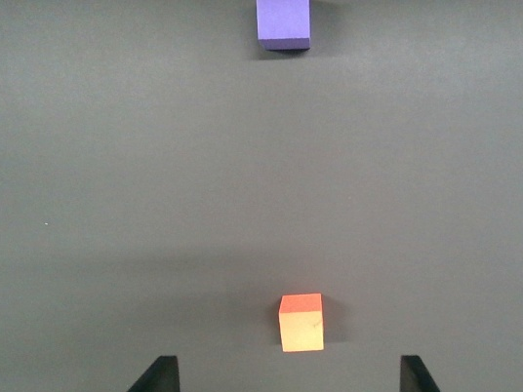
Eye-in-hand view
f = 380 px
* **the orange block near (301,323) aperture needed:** 0.063 meters.
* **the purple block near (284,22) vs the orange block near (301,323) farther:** The orange block.
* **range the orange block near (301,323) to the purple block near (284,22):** 0.391 meters.
